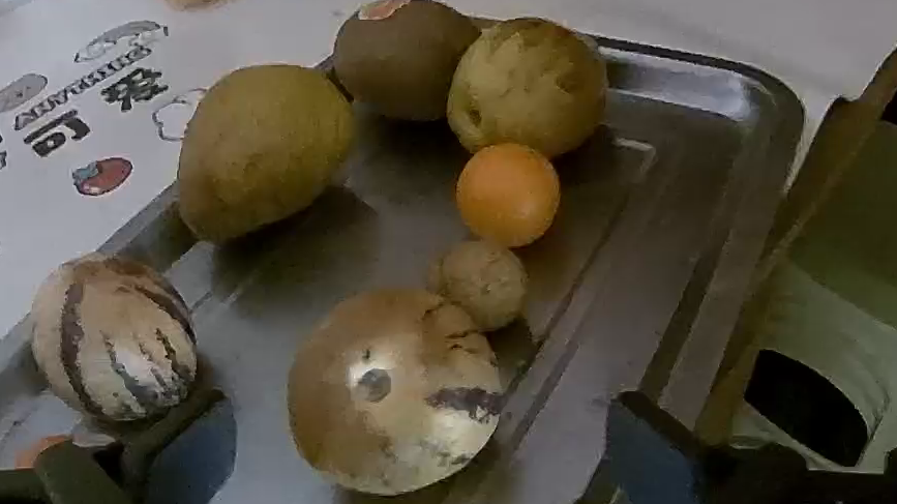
Prompt: Which direction word would guide someone correctly about where the kiwi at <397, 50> is relative to the striped beige melon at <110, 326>, left or right?
Options: left | right
Response: right

Prompt: If the striped beige melon is going to bump into the kiwi by moving sideways, it has to move which way in the picture, left or right?
Options: left | right
Response: right

Prompt: Which way should the wrist camera pan, right or left, to push the large yellow-green fruit at <270, 135> out of the image soonest?
Options: right | left
Response: right

Prompt: Of two statements, 'the large yellow-green fruit at <270, 135> is left of the centre' and 'the large yellow-green fruit at <270, 135> is right of the centre', which is true, the first or the second?
Options: the first | the second
Response: the first

Prompt: If you ran np.fliplr on the photo, which side would the metal tray at <638, 274> appear on, right or left?
Options: left | right
Response: left

